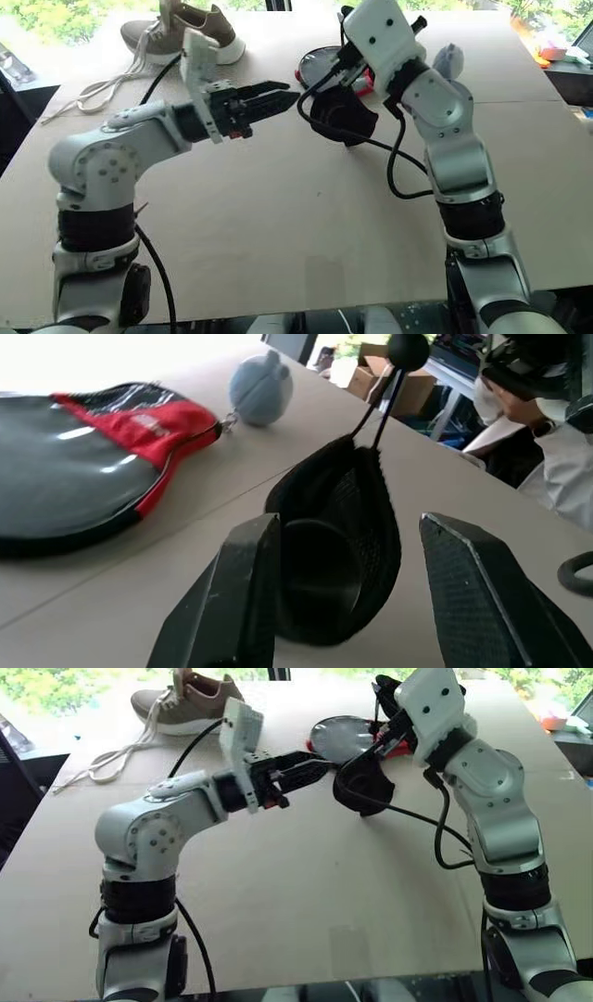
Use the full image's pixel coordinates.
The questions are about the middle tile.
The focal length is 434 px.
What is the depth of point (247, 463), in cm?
45.0
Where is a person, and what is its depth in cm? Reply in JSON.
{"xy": [583, 470], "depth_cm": 73.6}
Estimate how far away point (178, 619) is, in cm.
6.7
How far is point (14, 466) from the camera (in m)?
0.301
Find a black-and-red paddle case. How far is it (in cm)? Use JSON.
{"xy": [60, 466], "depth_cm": 32.2}
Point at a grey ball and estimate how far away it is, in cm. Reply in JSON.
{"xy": [260, 387], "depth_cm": 47.1}
